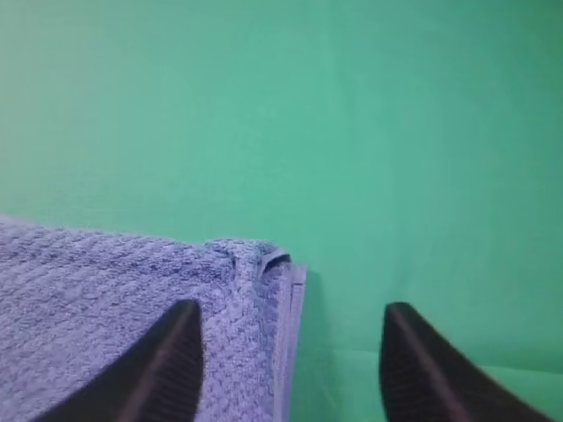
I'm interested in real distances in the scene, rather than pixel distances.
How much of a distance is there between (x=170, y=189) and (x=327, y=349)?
0.155 m

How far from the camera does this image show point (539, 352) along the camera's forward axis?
1.079 feet

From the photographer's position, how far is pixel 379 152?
0.366 m

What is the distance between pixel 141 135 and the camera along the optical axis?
364mm

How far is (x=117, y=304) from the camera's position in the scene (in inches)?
11.86

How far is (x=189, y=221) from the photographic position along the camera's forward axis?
13.66 inches

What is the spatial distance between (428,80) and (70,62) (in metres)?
0.278

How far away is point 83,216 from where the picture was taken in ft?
1.134

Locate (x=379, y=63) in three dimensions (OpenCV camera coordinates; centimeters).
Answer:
(7.8, -11.8, 38.6)

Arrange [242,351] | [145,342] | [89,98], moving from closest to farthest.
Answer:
1. [145,342]
2. [242,351]
3. [89,98]

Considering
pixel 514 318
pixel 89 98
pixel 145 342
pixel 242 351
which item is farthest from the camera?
pixel 89 98

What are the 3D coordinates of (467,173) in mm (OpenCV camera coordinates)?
(138, -28, 362)

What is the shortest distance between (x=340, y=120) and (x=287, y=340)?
0.550 ft

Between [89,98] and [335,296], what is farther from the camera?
[89,98]

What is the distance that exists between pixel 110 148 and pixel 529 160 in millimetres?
311

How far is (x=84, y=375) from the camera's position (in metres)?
0.292

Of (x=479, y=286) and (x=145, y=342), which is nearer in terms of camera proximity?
(x=145, y=342)

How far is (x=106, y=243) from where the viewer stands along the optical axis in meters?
0.310

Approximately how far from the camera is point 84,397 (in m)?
0.078

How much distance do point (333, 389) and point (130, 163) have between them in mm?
210

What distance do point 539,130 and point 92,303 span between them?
0.339 meters

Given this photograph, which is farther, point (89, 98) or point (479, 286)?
point (89, 98)

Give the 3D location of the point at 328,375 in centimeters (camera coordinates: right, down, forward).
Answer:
(3.0, 10.7, 32.3)
